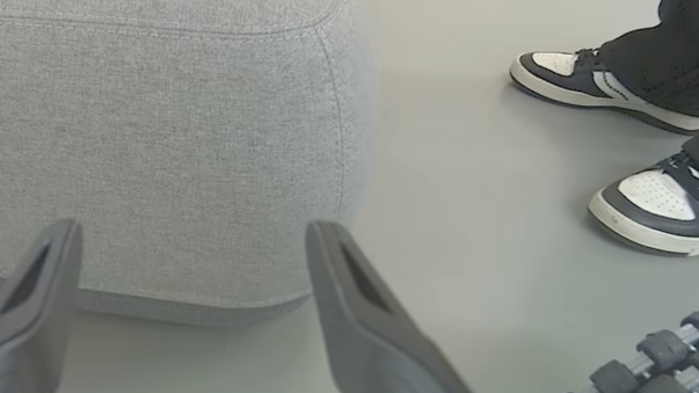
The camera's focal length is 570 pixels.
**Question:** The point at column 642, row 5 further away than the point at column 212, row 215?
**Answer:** yes

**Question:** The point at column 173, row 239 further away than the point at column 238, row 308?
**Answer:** no

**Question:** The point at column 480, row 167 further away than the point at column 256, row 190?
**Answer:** yes

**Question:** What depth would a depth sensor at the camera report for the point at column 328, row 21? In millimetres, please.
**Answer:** 348 millimeters

